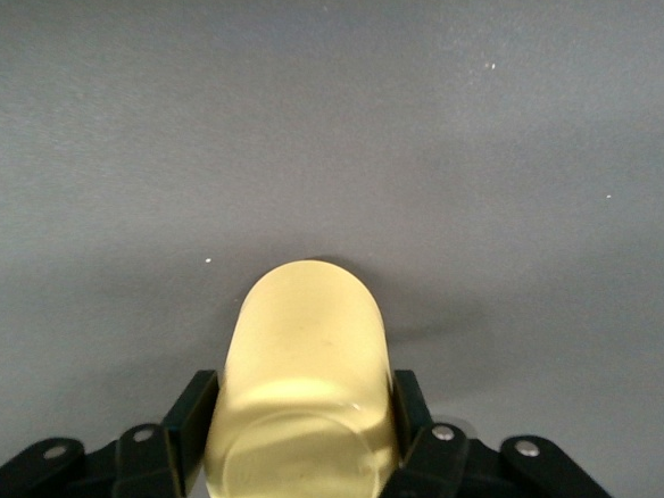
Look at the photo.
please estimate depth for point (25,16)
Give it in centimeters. 17.5 cm
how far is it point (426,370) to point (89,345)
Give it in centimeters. 16.2 cm
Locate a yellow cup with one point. (305,406)
